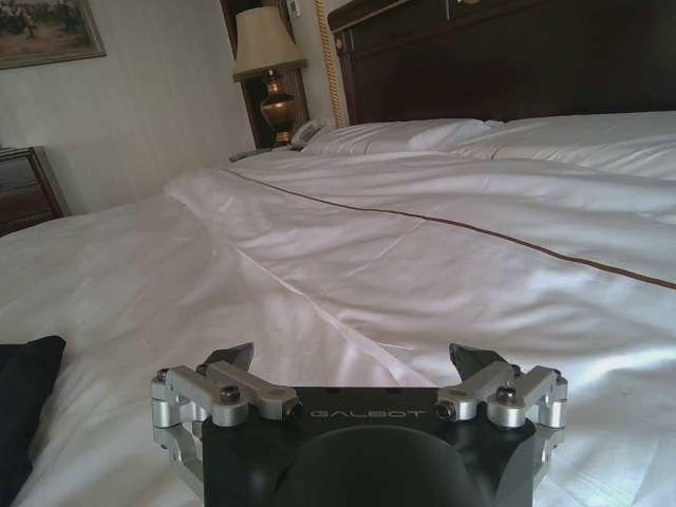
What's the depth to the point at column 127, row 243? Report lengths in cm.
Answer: ~90.0 centimetres.
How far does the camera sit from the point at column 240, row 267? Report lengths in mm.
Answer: ~678 millimetres.
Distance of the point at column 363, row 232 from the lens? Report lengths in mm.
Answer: ~566 millimetres.
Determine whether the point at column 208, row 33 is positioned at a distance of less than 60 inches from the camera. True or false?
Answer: False.
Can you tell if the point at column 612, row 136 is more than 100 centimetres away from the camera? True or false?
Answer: False.
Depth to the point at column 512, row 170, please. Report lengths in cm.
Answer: ~52.8 centimetres.
